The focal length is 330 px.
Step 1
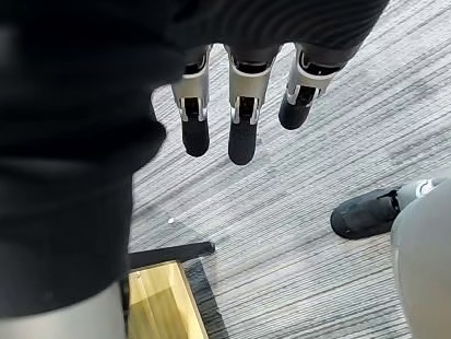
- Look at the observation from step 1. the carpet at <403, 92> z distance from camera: 0.53 m
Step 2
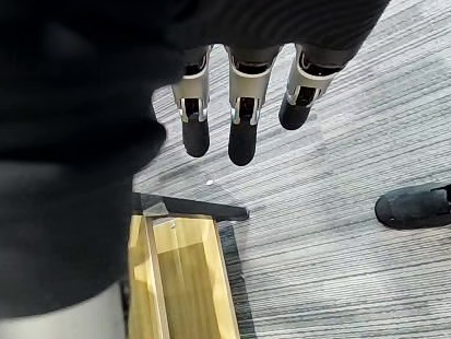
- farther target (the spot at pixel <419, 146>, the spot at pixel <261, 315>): the spot at pixel <261, 315>
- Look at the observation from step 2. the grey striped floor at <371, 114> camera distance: 0.57 m
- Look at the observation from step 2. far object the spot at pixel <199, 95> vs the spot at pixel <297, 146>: the spot at pixel <297, 146>
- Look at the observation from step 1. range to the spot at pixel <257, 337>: 0.60 m
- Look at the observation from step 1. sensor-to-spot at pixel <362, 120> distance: 0.55 m
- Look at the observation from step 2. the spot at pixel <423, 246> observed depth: 0.51 m
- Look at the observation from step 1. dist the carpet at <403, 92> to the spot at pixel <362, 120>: 0.07 m
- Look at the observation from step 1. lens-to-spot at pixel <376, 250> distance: 0.53 m
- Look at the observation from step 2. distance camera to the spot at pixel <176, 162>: 0.78 m
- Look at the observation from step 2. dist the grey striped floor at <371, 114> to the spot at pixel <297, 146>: 0.14 m
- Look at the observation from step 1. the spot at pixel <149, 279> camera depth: 0.58 m
